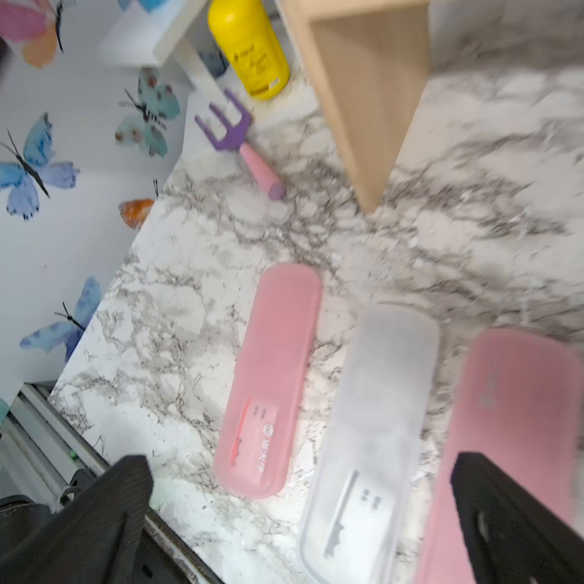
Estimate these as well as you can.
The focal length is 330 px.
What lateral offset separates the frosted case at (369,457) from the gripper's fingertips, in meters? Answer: It comes to 0.065 m right.
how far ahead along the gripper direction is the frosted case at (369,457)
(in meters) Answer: About 0.130 m.
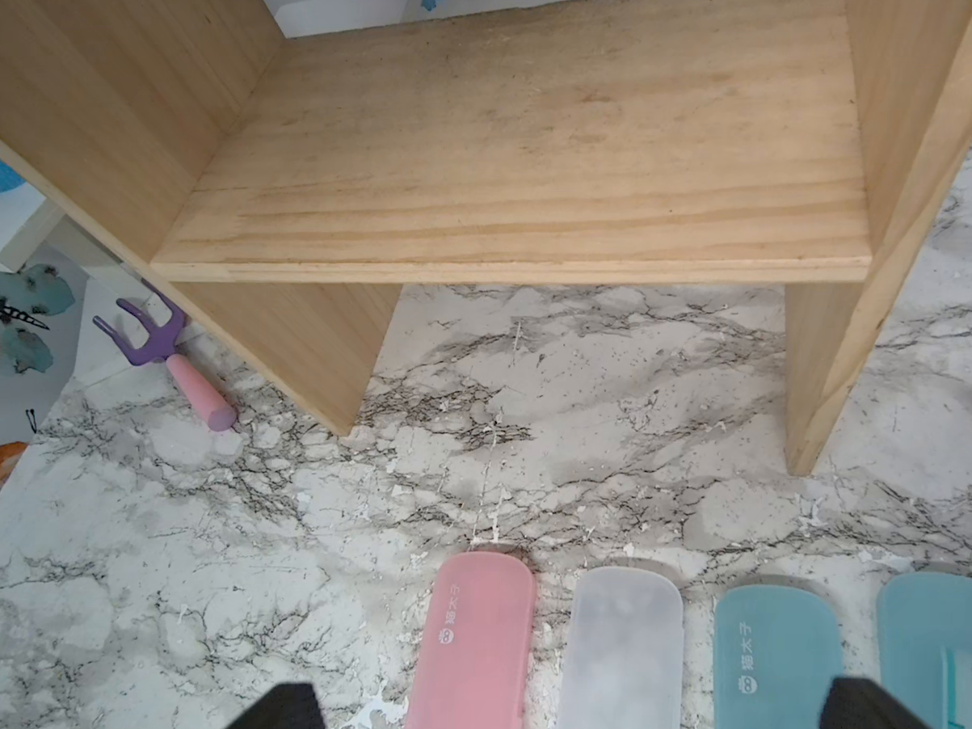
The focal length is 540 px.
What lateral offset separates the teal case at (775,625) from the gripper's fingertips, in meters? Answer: It comes to 0.137 m right.
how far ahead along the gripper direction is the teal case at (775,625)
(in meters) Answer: About 0.189 m.
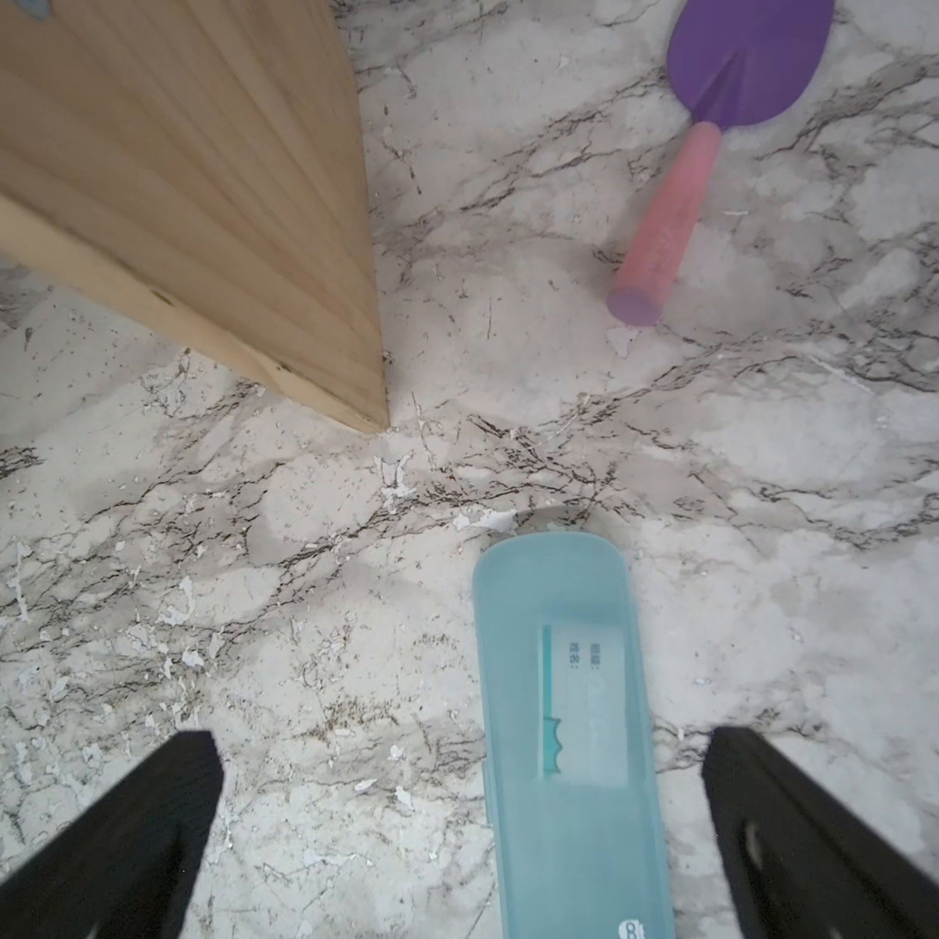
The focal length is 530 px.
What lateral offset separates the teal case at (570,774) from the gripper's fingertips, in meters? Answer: It comes to 0.055 m right.
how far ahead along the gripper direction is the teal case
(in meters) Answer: About 0.093 m.
